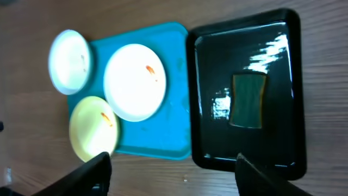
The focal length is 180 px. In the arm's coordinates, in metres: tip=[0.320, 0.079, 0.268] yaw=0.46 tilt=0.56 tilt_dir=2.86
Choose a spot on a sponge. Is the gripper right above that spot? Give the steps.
Sponge: pixel (248, 101)
Going straight down, the gripper lands at: (232, 108)
Error right in the image: about 0.029 m
Error up in the image: about 0.016 m
Image right, in the arm's axes = (cos(yaw), sin(yaw)) = (cos(0.46), sin(0.46)) = (0.896, 0.444)
Image up, in the arm's axes = (-sin(yaw), cos(yaw)) = (-0.444, 0.896)
Move = error right * image right + error up * image up = 0.029 * (0.896, 0.444) + 0.016 * (-0.444, 0.896) = (0.019, 0.027) m
Target = tip + move = (0.320, 0.079) + (0.019, 0.027) = (0.339, 0.106) m
Length of the move = sqrt(0.019^2 + 0.027^2) = 0.033 m
Lined up (within 0.02 m)? 0.033 >= 0.02, so no
